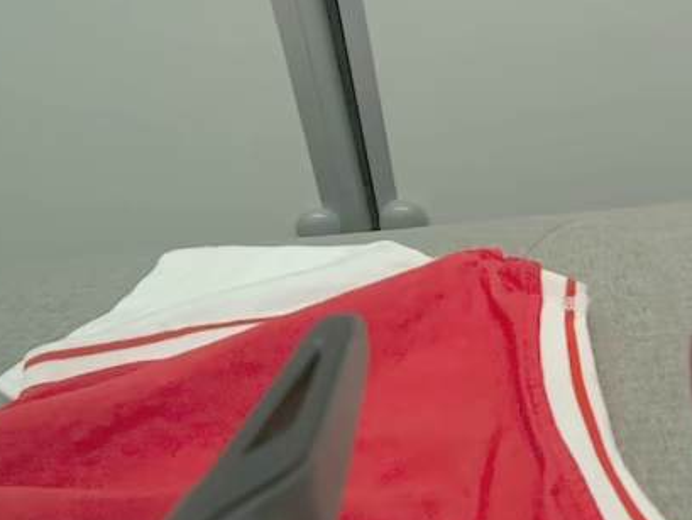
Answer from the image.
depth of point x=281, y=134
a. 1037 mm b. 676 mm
b
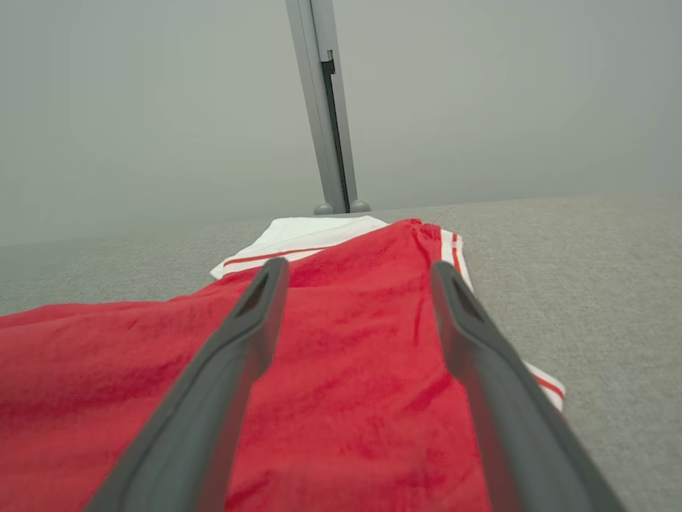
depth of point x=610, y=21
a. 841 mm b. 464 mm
b
